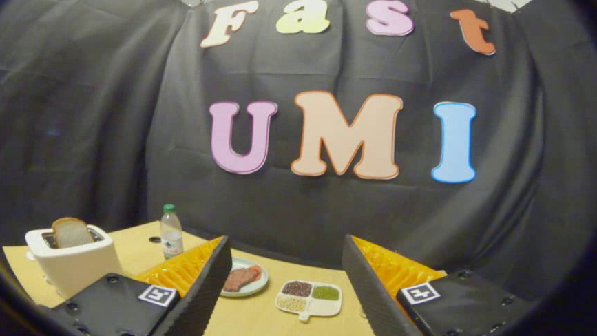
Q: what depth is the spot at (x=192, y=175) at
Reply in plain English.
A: That's 86.4 cm.
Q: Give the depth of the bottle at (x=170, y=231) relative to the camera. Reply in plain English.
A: Its depth is about 52.3 cm.
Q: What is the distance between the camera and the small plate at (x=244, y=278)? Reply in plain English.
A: That's 54.3 cm.
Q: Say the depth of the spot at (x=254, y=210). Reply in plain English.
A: It's roughly 79.1 cm from the lens.
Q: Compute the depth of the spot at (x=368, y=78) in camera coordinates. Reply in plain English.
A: 59.1 cm, roughly.
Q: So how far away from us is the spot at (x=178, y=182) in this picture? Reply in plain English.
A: About 88.6 cm.
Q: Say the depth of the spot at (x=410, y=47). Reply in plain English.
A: 53.4 cm, roughly.
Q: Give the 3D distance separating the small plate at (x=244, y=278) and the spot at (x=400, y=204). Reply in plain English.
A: They're about 50.3 cm apart.
